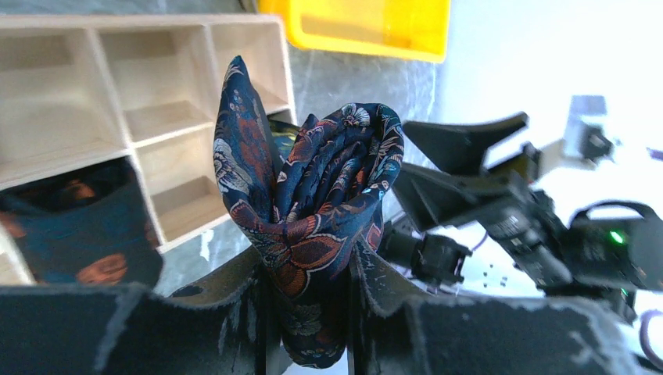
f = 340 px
depth reading for the surface at x=298, y=107 (m)	0.409
closest to lens, the surface at x=482, y=280 or the surface at x=252, y=67	surface at x=252, y=67
the surface at x=552, y=91 depth (m)	0.655
the surface at x=171, y=228 distance from viewpoint (m)	0.274
distance the surface at x=171, y=228 to the surface at x=568, y=57 (m)	0.728
more distant of the surface at x=568, y=57 / the surface at x=577, y=262	surface at x=568, y=57
distance between the surface at x=577, y=262 and the surface at x=252, y=67 (m)	0.343
real distance the surface at x=482, y=280 to the surface at x=552, y=91 (m)	0.406
